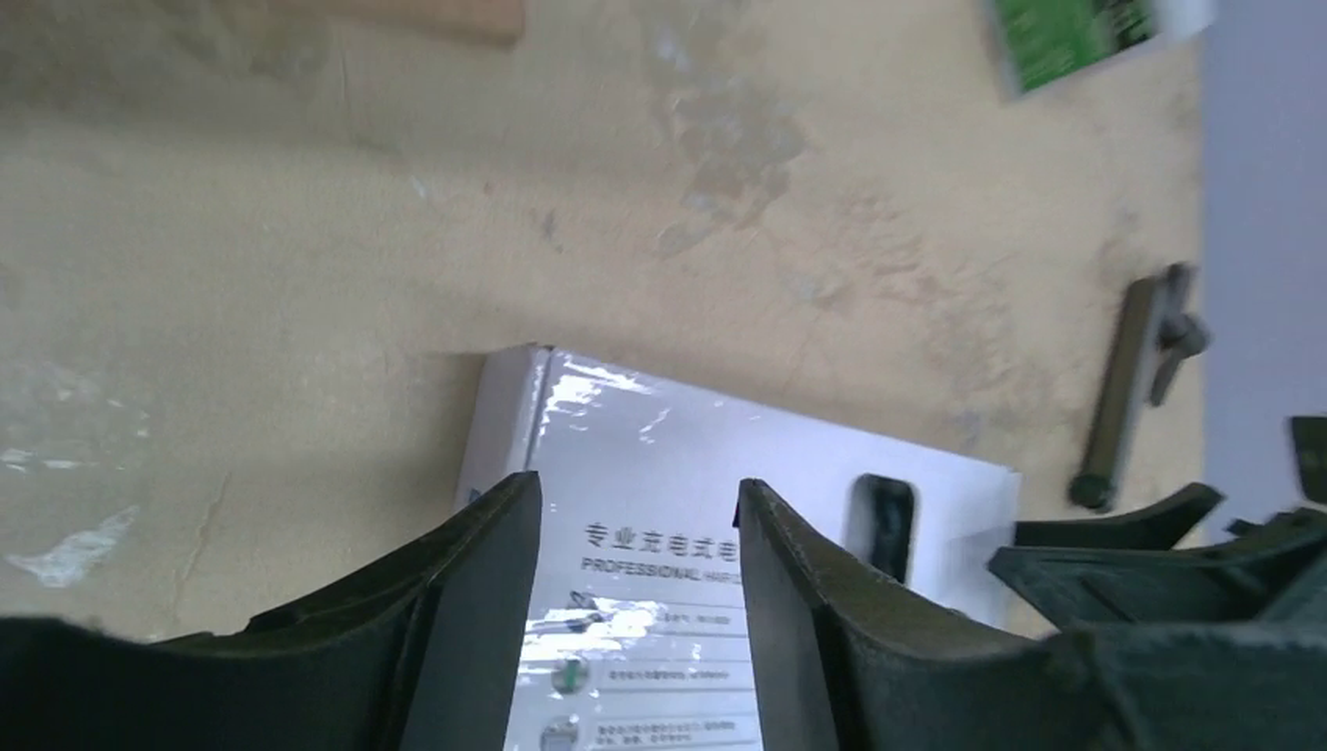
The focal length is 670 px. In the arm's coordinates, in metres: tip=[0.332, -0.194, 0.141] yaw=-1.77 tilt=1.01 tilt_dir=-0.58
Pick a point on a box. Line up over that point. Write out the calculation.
Box: pixel (642, 446)
Spot straight below the gripper: (475, 459)
Offset right in the picture ≈ 0.041 m
Offset up in the picture ≈ 0.007 m
Picture right, in the arm's axes = (cos(yaw), sin(yaw)) = (cos(-1.77), sin(-1.77)) = (-0.198, -0.980)
Picture up, in the arm's axes = (-sin(yaw), cos(yaw)) = (0.980, -0.198)
Move = offset right * picture right + offset up * picture up = 0.041 * (-0.198, -0.980) + 0.007 * (0.980, -0.198) = (-0.001, -0.042) m
Target = tip + move = (0.332, -0.194) + (-0.001, -0.042) = (0.331, -0.236) m
Length of the move = sqrt((-0.001)^2 + (-0.042)^2) = 0.042 m
Already lined up (within 0.02 m)? 0.042 >= 0.02, so no
